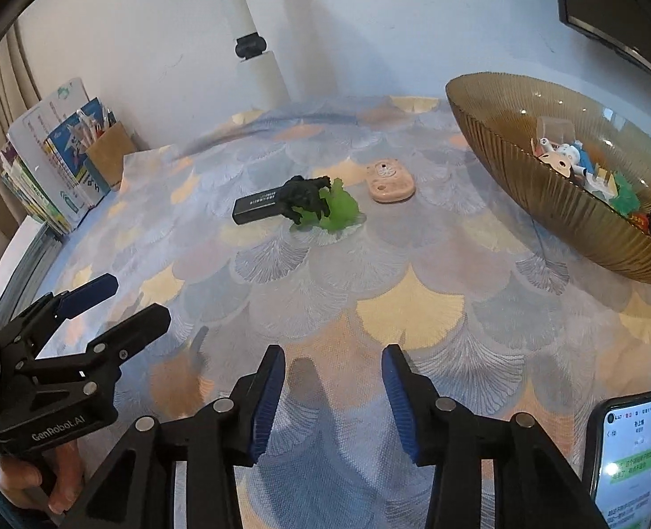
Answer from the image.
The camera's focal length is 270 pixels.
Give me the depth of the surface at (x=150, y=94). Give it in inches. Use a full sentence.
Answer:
The surface at (x=150, y=94) has a depth from the camera of 14.1 inches.
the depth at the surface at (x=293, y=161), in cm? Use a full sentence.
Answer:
The z-distance from the camera to the surface at (x=293, y=161) is 24.7 centimeters.
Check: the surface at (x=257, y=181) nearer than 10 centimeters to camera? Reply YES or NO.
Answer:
NO
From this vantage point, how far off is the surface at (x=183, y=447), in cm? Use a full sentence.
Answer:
The camera is separated from the surface at (x=183, y=447) by 5.8 centimeters.
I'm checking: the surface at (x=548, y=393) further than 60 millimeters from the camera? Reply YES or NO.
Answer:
YES
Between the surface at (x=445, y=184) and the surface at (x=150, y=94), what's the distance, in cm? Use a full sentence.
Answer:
The distance of the surface at (x=445, y=184) from the surface at (x=150, y=94) is about 51.5 centimeters.
